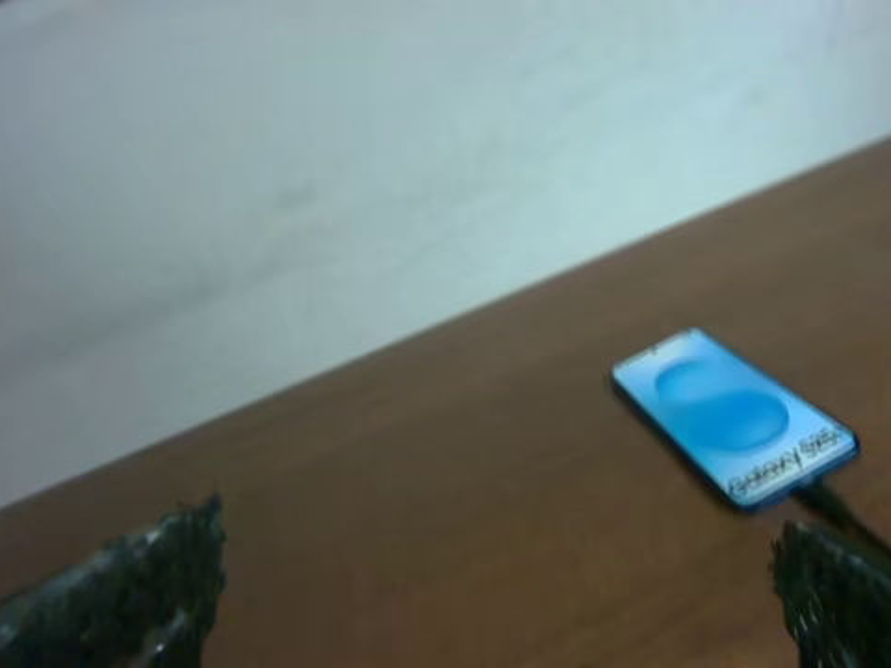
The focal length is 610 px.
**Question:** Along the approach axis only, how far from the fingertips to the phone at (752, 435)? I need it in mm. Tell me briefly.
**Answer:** Around 210 mm to go.

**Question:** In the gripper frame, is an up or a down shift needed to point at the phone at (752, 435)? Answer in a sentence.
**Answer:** Shift down.

